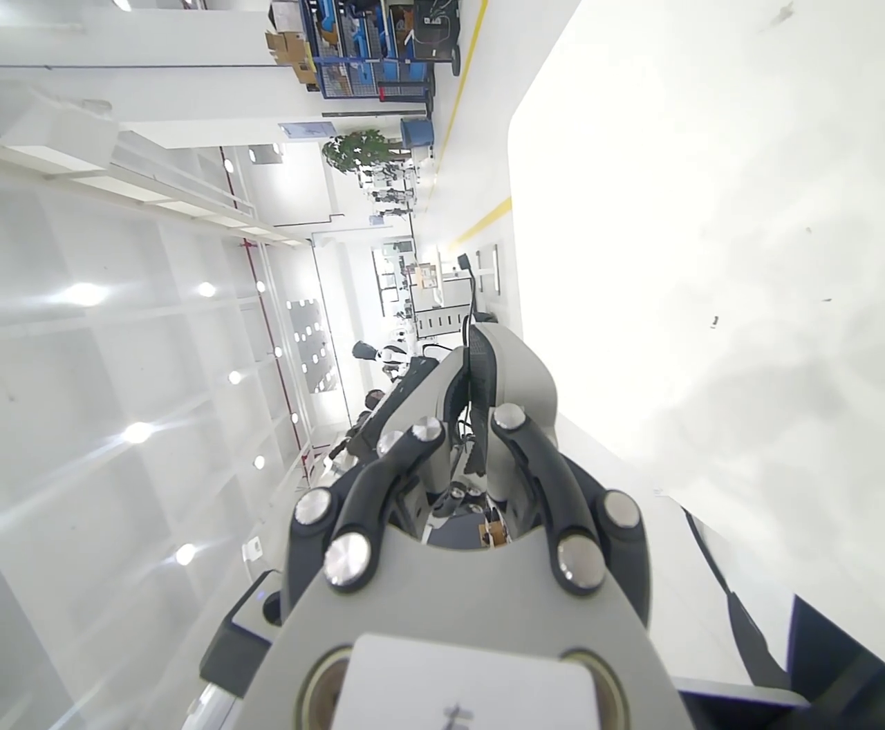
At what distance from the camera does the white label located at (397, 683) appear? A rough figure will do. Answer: Somewhere near 4cm.
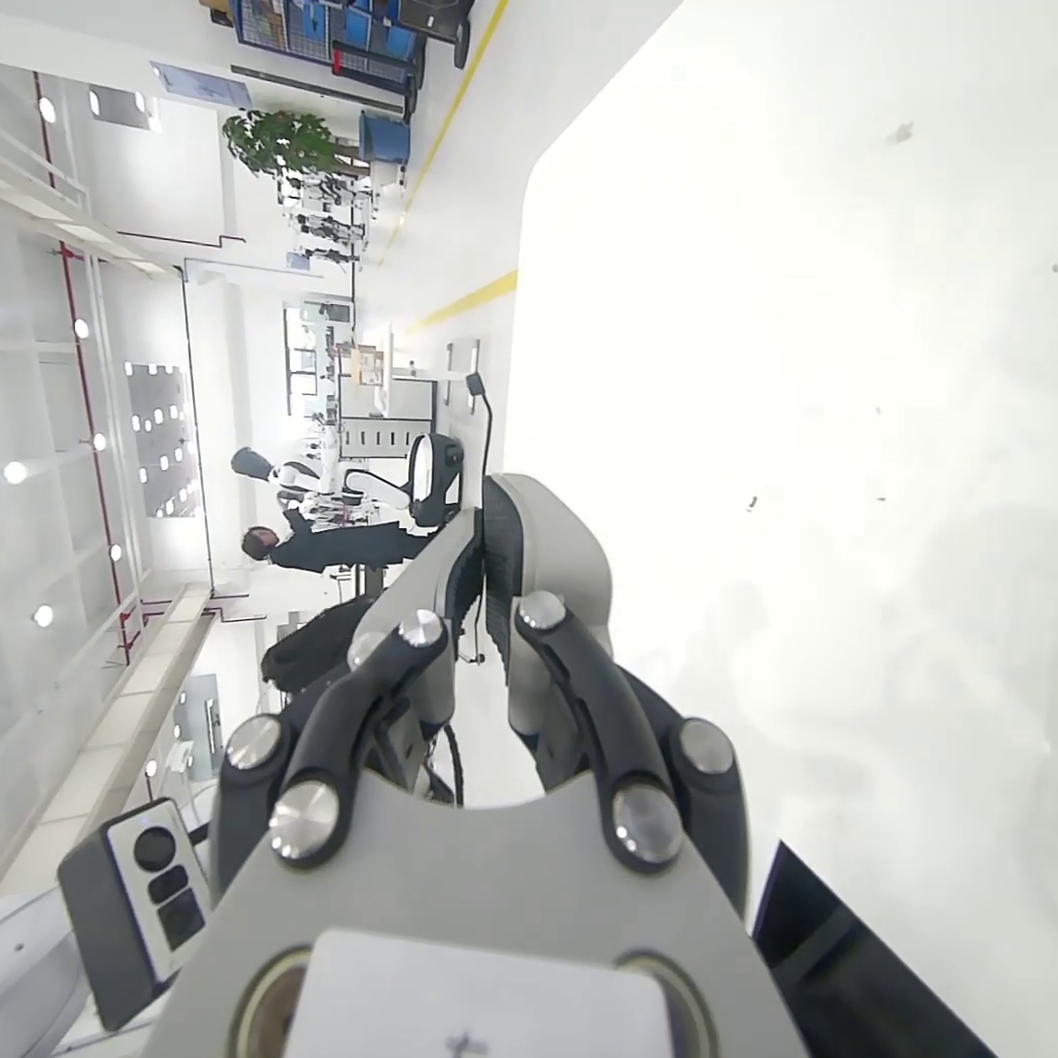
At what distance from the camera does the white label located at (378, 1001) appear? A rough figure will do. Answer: Somewhere near 4cm.
